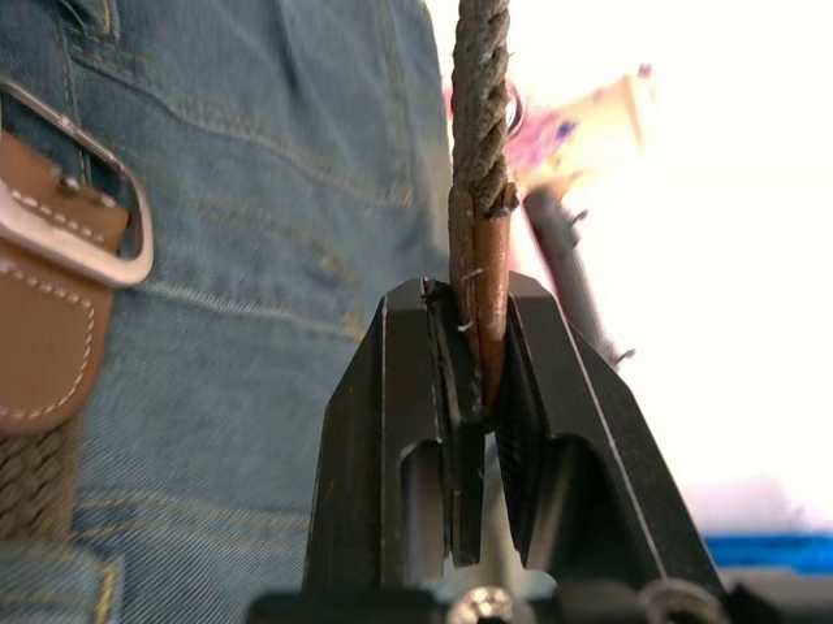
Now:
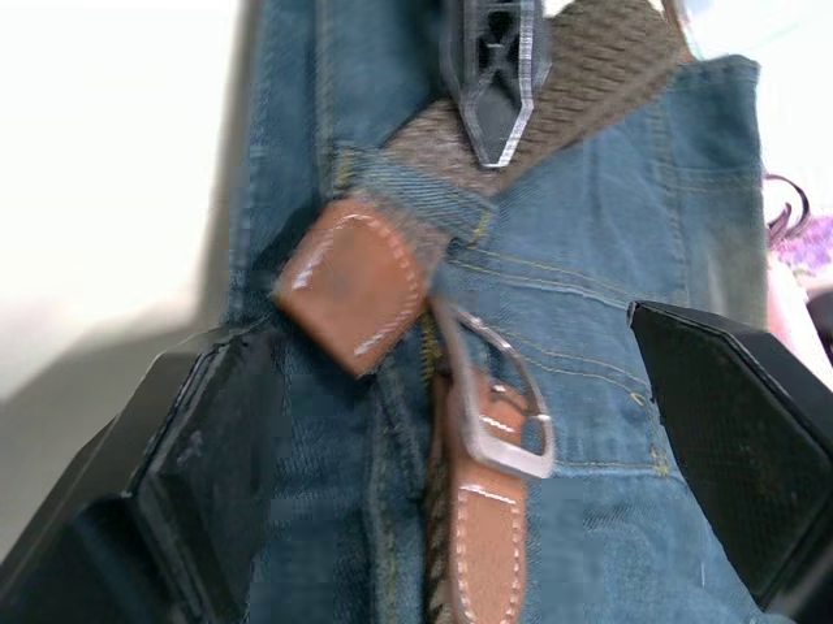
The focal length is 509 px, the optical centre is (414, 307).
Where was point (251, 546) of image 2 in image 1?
out of view
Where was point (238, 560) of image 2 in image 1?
on the gripper
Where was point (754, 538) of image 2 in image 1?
on the gripper
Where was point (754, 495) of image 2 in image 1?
on the gripper
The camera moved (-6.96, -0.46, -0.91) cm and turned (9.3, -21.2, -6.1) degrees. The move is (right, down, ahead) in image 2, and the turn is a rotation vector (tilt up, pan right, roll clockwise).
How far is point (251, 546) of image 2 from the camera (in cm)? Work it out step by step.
Match in image 1: out of view, so can't triangulate
Depth: about 7.4 cm
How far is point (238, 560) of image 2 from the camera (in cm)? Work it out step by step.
Match in image 1: it moves with the camera, so can't triangulate
Depth: about 7.0 cm
